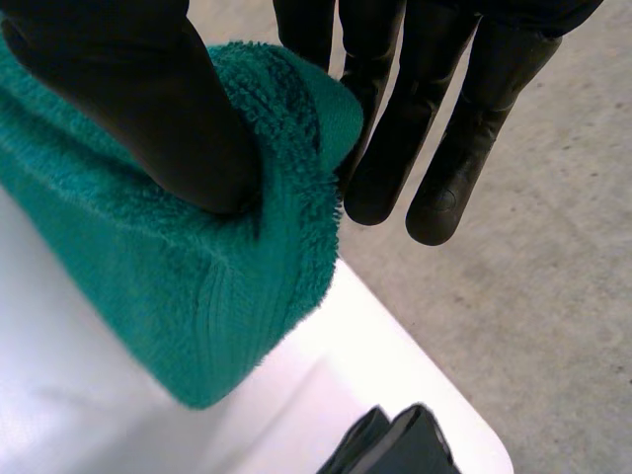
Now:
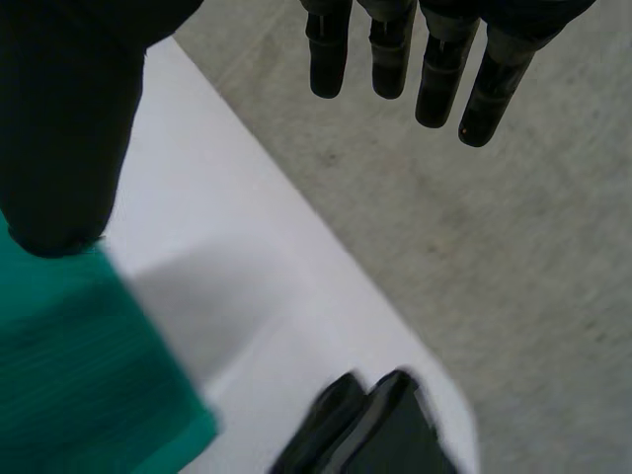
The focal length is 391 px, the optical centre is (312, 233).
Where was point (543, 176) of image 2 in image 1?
[553, 230]
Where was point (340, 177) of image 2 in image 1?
[372, 238]
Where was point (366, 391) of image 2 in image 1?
[390, 422]
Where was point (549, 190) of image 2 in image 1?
[560, 242]
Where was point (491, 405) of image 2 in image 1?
[531, 450]
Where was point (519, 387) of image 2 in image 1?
[558, 432]
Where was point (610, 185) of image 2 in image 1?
[617, 236]
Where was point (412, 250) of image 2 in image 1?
[440, 301]
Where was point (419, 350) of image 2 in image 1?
[454, 394]
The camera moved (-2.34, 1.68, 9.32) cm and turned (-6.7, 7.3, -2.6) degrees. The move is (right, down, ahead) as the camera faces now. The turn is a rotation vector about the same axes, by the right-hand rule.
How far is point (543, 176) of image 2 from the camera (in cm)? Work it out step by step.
In image 1: (553, 230)
Lens distortion: small
With the camera's turn undone = (553, 230) rotated by (6.7, -7.3, 2.6) degrees = (491, 195)
Shift in x = 491 - 543 = -52 px
Pixels from centre = 491 - 312 = 179 px
Depth = (focal length * move right - pixels from centre * move ahead) / shift = (391 * (-2.34) - 179 * 9.32) / (-52) = (-914.94 - 1668.28) / (-52) = -2583.22 / (-52) = 49.7 cm
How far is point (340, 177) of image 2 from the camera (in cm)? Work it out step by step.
In image 1: (372, 238)
Lens distortion: small
With the camera's turn undone = (372, 238) rotated by (6.7, -7.3, 2.6) degrees = (323, 194)
Shift in x = 323 - 340 = -17 px
Pixels from centre = 323 - 312 = 11 px
Depth = (focal length * move right - pixels from centre * move ahead) / shift = (391 * (-2.34) - 11 * 9.32) / (-17) = (-914.94 - 102.52) / (-17) = -1017.46 / (-17) = 59.9 cm
